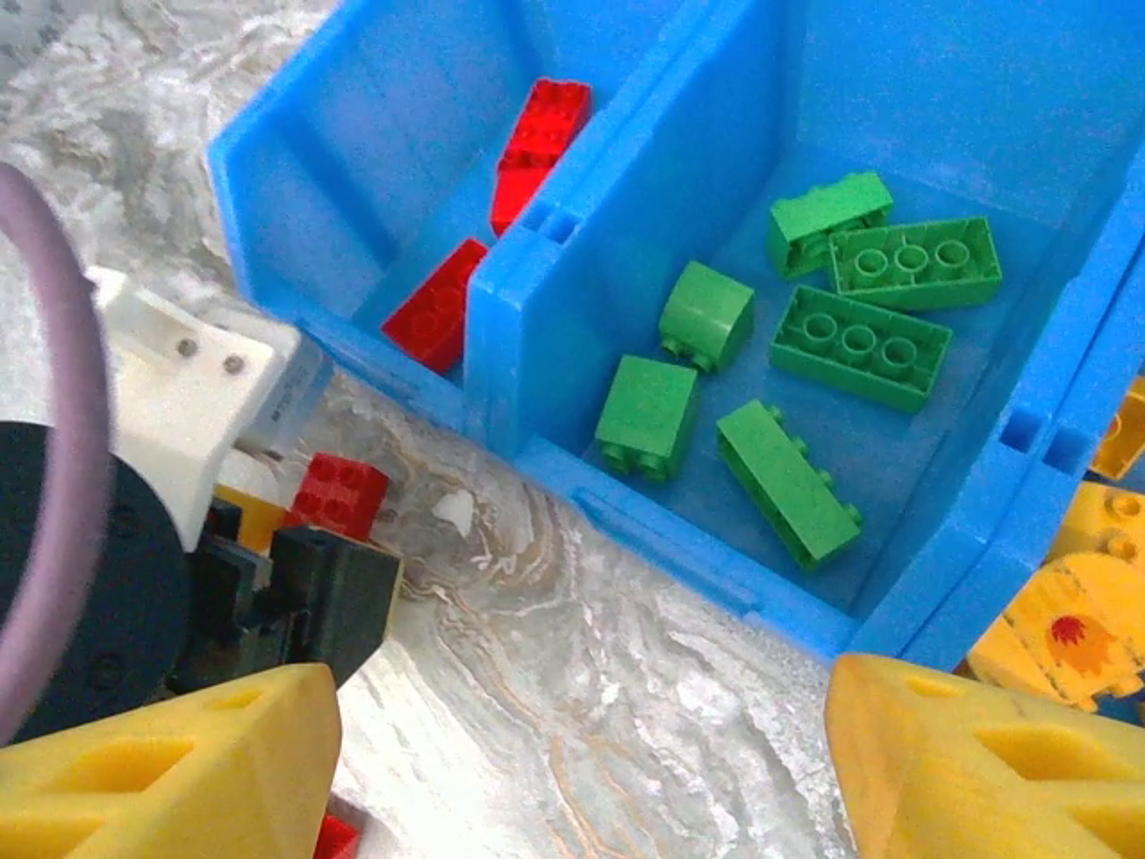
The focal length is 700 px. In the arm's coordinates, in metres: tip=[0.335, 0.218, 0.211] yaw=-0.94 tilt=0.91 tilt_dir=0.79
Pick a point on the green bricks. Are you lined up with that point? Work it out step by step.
Green bricks: pixel (859, 340)
Spot straight below the gripper: (682, 738)
Offset right in the picture: about 0.086 m
Offset up in the picture: about 0.147 m
Picture right, in the arm's axes = (cos(yaw), sin(yaw)) = (cos(-0.94), sin(-0.94)) = (0.590, -0.808)
Picture up, in the arm's axes = (-sin(yaw), cos(yaw)) = (0.808, 0.590)
Move = offset right * picture right + offset up * picture up = 0.086 * (0.590, -0.808) + 0.147 * (0.808, 0.590) = (0.170, 0.017) m
Target = tip + move = (0.335, 0.218) + (0.170, 0.017) = (0.505, 0.235) m
Length of the move = sqrt(0.170^2 + 0.017^2) = 0.171 m
Lined up (within 0.02 m)? 0.171 >= 0.02, so no
